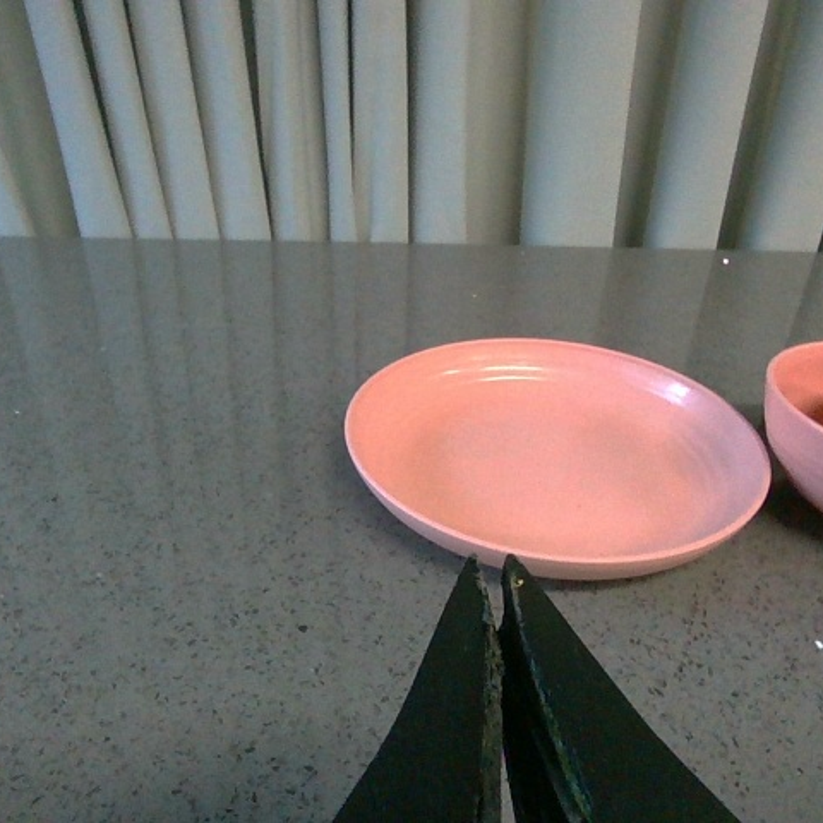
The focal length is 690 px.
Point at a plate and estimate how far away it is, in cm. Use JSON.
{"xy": [575, 458], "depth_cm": 34.3}
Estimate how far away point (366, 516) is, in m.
0.305
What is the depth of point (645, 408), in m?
0.370
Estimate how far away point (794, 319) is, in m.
0.542
